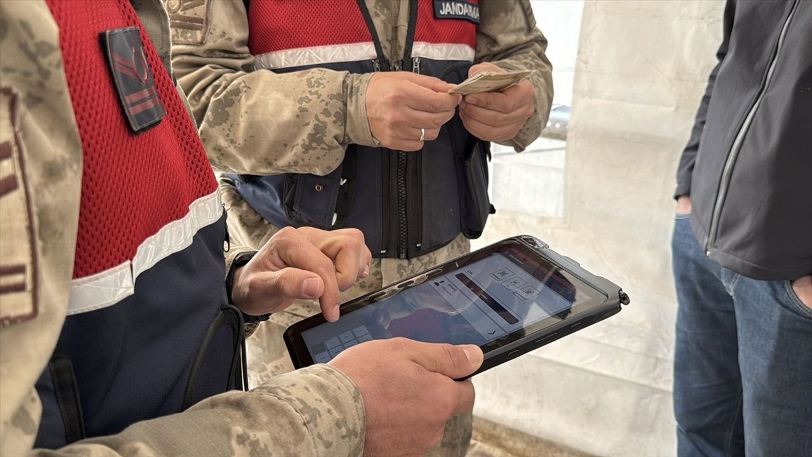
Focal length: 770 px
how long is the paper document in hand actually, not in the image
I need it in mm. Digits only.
95
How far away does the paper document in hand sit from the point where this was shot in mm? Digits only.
856
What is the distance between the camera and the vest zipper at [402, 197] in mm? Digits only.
987
